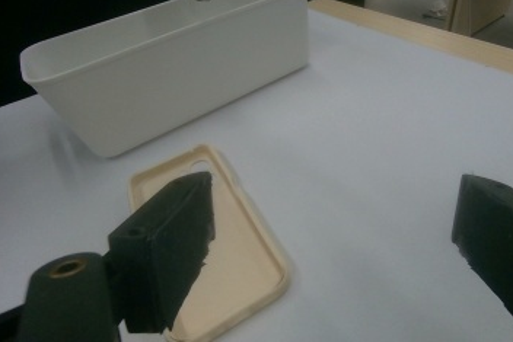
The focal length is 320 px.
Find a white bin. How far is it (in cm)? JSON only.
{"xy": [177, 73], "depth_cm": 29.7}
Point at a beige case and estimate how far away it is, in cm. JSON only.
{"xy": [236, 248], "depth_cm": 22.7}
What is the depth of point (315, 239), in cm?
22.6
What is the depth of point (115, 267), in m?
0.07
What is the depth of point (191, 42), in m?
0.29
